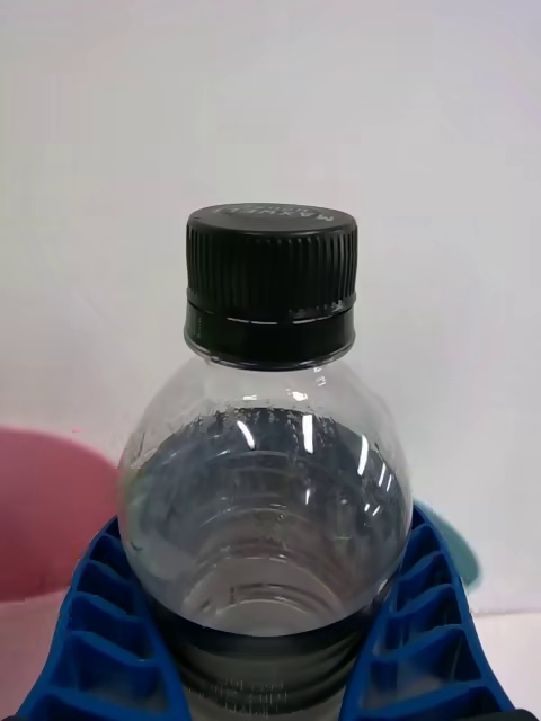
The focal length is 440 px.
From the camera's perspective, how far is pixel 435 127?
0.353 m

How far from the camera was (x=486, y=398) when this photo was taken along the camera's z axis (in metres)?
0.490

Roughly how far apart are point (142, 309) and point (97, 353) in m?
0.045

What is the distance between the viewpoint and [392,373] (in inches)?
16.65

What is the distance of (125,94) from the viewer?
284mm

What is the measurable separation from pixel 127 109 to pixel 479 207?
299mm

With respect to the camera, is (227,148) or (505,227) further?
(505,227)

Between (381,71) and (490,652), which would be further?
(490,652)

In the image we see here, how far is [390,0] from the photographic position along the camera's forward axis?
0.314 meters

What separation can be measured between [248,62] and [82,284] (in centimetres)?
19.0

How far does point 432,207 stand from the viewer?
37.6 centimetres

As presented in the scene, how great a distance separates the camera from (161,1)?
272mm

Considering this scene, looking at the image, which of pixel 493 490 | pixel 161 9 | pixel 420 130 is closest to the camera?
pixel 161 9

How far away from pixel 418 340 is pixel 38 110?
34.9 cm

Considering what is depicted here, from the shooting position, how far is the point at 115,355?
0.323 m

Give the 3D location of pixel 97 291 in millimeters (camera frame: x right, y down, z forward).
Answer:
(-120, -50, 308)

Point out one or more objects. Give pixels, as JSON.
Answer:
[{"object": "black cap", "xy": [272, 274]}]

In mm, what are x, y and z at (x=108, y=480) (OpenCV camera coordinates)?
(-118, 87, 327)
